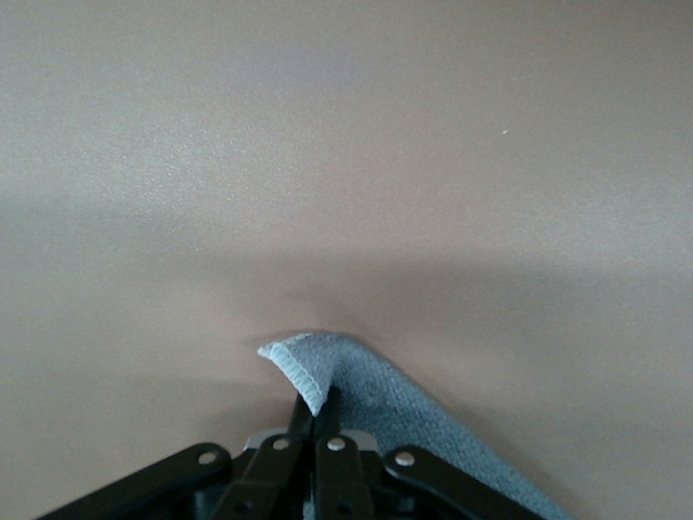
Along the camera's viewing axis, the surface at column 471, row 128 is sixteen centimetres out.
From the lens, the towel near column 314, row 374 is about fifteen centimetres away.
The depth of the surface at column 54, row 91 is sixteen centimetres.
